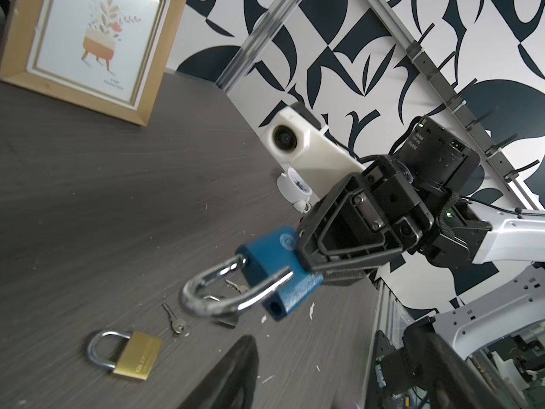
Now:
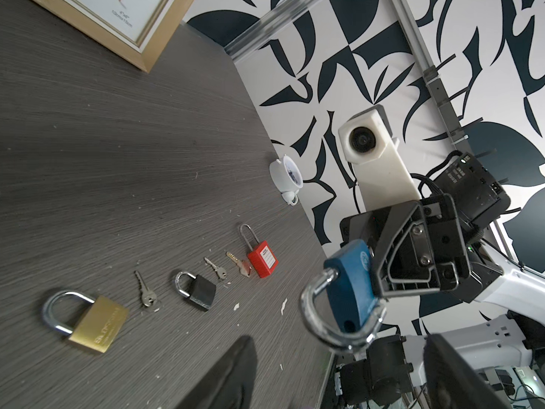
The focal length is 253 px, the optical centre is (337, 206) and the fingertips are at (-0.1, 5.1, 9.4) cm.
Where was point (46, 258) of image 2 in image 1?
[84, 307]
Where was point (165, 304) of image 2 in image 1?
[195, 328]
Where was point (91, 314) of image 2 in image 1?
[128, 348]
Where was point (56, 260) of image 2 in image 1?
[93, 307]
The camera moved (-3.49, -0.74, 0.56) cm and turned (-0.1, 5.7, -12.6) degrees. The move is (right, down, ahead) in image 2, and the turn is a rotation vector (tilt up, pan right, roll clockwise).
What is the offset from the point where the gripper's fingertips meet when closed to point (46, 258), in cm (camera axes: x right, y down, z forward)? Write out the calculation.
Same point in image 1: (84, 307)
Lens distortion: small
Without the rotation = (84, 307) rotated by (0.1, -5.7, 12.6) degrees = (9, 251)
Disparity in x = 9 - 46 = -37 px
Pixels from centre = 9 - 337 = -328 px
Depth = (focal length × move right - pixels from centre × move ahead) / disparity = (253 × (-3.49) - (-328) × 0.56) / (-37) = (-882.97 - (-183.68)) / (-37) = -699.29 / (-37) = 18.9 cm
Right of the camera ≈ -21.8 cm
Down from the camera ≈ 3.7 cm
Offset = (right, down, depth) - fingertips = (-21.8, 3.7, 18.9) - (-0.1, 5.1, 9.4) = (-21.7, -1.4, 9.5) cm
If I closed now, would that point be between the fingertips? no
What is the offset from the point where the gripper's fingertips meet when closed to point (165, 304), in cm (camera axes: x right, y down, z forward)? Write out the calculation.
Same point in image 1: (195, 328)
Lens distortion: small
Without the rotation = (195, 328) rotated by (0.1, -5.7, 12.6) degrees = (135, 297)
Disparity in x = 135 - 165 = -30 px
Pixels from centre = 135 - 337 = -202 px
Depth = (focal length × move right - pixels from centre × move ahead) / disparity = (253 × (-3.49) - (-202) × 0.56) / (-30) = (-882.97 - (-113.12)) / (-30) = -769.85 / (-30) = 25.7 cm
Right of the camera ≈ -17.5 cm
Down from the camera ≈ 9.3 cm
Offset = (right, down, depth) - fingertips = (-17.5, 9.3, 25.7) - (-0.1, 5.1, 9.4) = (-17.4, 4.2, 16.3) cm
If I closed now, would that point be between the fingertips? no
